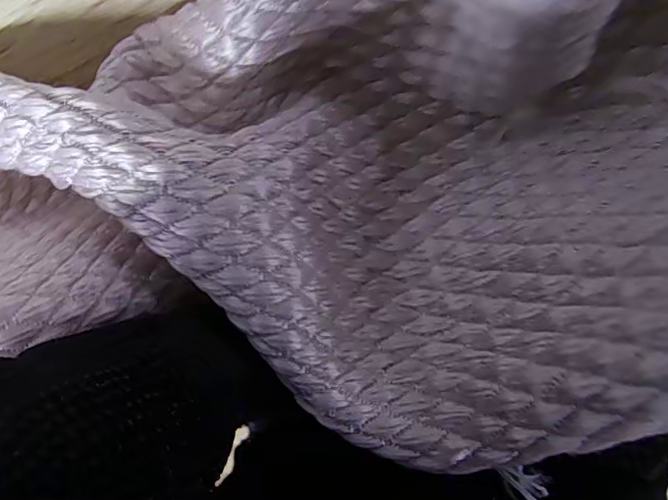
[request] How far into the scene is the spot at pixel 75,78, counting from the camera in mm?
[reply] Estimated at 87 millimetres.
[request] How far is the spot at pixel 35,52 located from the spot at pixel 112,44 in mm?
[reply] My estimate is 14 millimetres.
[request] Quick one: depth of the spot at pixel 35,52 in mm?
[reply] Approximately 83 millimetres.
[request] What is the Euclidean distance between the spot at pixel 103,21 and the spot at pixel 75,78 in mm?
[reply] I get 13 millimetres.
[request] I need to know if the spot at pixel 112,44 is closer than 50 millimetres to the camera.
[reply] no
